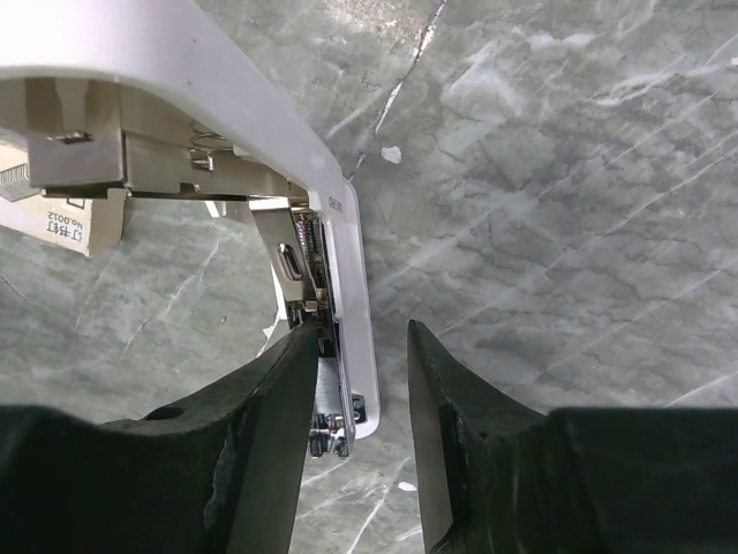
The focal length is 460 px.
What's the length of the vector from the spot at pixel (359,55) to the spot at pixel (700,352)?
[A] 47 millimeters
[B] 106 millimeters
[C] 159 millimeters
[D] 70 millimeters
[C] 159 millimeters
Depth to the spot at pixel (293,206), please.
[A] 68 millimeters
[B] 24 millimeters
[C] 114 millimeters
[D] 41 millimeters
[C] 114 millimeters
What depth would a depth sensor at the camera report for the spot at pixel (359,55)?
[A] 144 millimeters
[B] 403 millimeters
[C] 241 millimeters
[A] 144 millimeters
